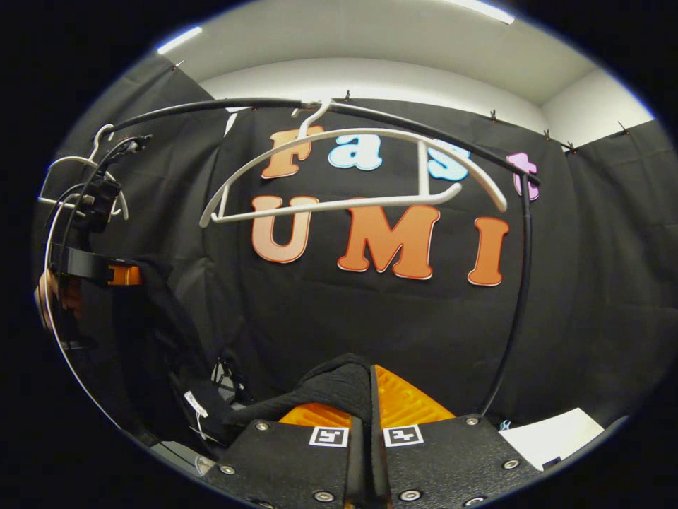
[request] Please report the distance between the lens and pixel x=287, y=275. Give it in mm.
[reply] 1007
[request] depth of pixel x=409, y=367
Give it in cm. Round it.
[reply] 80
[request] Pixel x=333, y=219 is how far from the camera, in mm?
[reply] 981
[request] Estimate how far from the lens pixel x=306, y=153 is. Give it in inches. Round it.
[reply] 40
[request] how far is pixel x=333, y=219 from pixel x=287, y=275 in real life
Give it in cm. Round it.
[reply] 35
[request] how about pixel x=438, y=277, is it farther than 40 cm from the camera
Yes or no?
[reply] Yes
